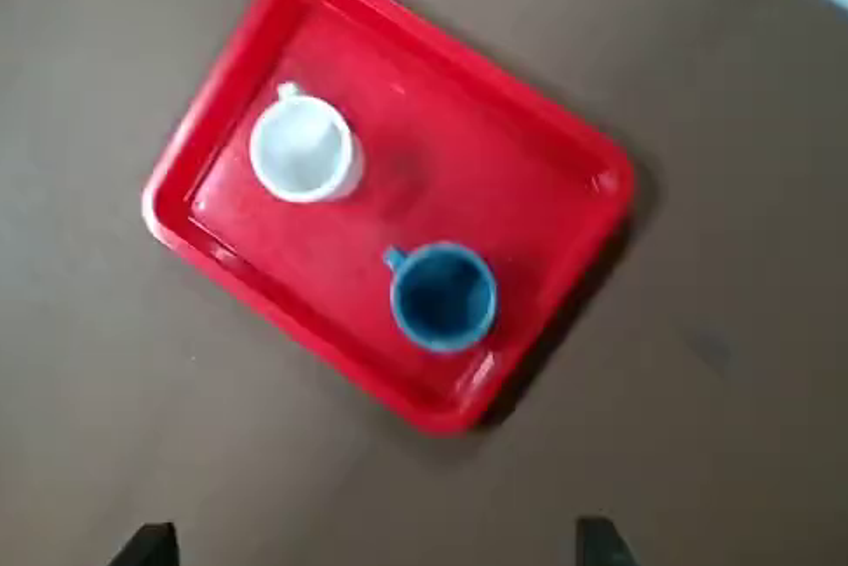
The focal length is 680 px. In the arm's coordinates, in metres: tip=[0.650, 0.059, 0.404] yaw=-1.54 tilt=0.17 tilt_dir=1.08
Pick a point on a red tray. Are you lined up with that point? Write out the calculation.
Red tray: pixel (549, 155)
Where the gripper would land: (483, 340)
Offset right in the picture ~ 0.052 m
Offset up in the picture ~ 0.147 m
Picture right, in the arm's axes = (cos(yaw), sin(yaw)) = (cos(-1.54), sin(-1.54)) = (0.031, -1.000)
Picture up, in the arm's axes = (-sin(yaw), cos(yaw)) = (1.000, 0.031)
Move = offset right * picture right + offset up * picture up = 0.052 * (0.031, -1.000) + 0.147 * (1.000, 0.031) = (0.149, -0.047) m
Goal = tip + move = (0.650, 0.059) + (0.149, -0.047) = (0.799, 0.012) m
Length of the move = sqrt(0.149**2 + (-0.047)**2) = 0.156 m
Lined up (within 0.02 m)? 0.156 >= 0.02, so no
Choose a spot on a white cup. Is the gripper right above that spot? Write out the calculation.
White cup: pixel (302, 154)
Where the gripper would land: (483, 340)
Offset right in the picture ~ -0.134 m
Offset up in the picture ~ 0.145 m
Picture right, in the arm's axes = (cos(yaw), sin(yaw)) = (cos(-1.54), sin(-1.54)) = (0.031, -1.000)
Picture up, in the arm's axes = (-sin(yaw), cos(yaw)) = (1.000, 0.031)
Move = offset right * picture right + offset up * picture up = -0.134 * (0.031, -1.000) + 0.145 * (1.000, 0.031) = (0.141, 0.138) m
Goal = tip + move = (0.650, 0.059) + (0.141, 0.138) = (0.791, 0.197) m
Length of the move = sqrt(0.141**2 + 0.138**2) = 0.197 m
Lined up (within 0.02 m)? 0.197 >= 0.02, so no
